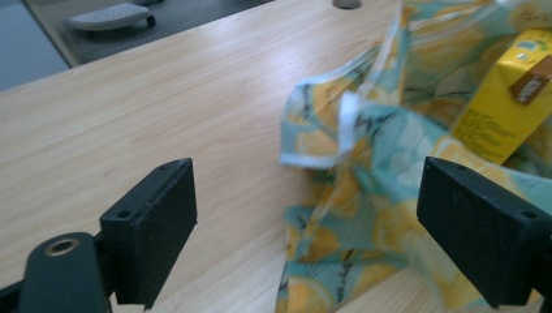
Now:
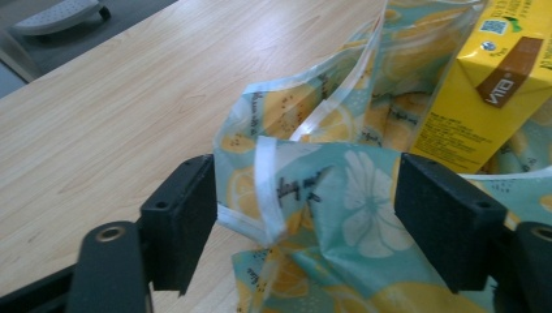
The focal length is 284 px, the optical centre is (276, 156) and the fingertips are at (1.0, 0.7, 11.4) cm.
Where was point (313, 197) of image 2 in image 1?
[378, 132]
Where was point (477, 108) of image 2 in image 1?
[507, 105]
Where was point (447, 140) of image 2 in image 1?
[478, 134]
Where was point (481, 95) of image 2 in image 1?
[512, 94]
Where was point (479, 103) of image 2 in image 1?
[510, 101]
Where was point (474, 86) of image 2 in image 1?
[508, 86]
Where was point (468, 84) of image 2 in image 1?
[503, 84]
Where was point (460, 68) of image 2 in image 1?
[498, 71]
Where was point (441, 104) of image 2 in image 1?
[478, 102]
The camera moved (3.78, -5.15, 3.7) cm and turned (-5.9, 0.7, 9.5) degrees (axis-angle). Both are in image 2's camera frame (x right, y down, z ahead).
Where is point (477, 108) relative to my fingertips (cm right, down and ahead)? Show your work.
In image 1: (507, 105)
Lens distortion: small
Corrected for the turn = (507, 105) rotated by (5.9, -0.7, -9.5) degrees = (494, 36)
Shift in y = 36 - 108 = -72 px
Pixels from centre = 36 - 156 = -120 px
Depth = (focal length · move down - pixels from centre · move ahead) / shift = (284 · (-5.15) - (-120) · 3.7) / (-72) = (-1462.6 - (-444)) / (-72) = -1018.6 / (-72) = 14.1 cm
Right of the camera = (x - centre x) · depth / focal length = (477 - 276) · 14.1 / 284 = 10.0 cm
Down from the camera = (y - centre y) · depth / focal length = (108 - 156) · 14.1 / 284 = -2.4 cm
From the fingertips = (right, down, depth) - fingertips = (10.0, -2.4, 14.1) - (1.0, 0.7, 11.4) = (9.0, -3.1, 2.7) cm
Would closing now pinch that exact spot? no
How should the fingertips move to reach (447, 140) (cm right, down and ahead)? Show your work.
In image 1: (478, 134)
Lens distortion: small
Corrected for the turn = (478, 134) rotated by (5.9, -0.7, -9.5) degrees = (468, 71)
Shift in y = 71 - 140 = -69 px
Pixels from centre = 71 - 156 = -85 px
Depth = (focal length · move down - pixels from centre · move ahead) / shift = (284 · (-5.15) - (-85) · 3.7) / (-69) = (-1462.6 - (-314.5)) / (-69) = -1148.1 / (-69) = 16.6 cm
Right of the camera ≈ 10.1 cm
Down from the camera ≈ -1.0 cm
From the fingertips = (right, down, depth) - fingertips = (10.1, -1.0, 16.6) - (1.0, 0.7, 11.4) = (9.1, -1.7, 5.2) cm
Would closing now pinch that exact spot? no
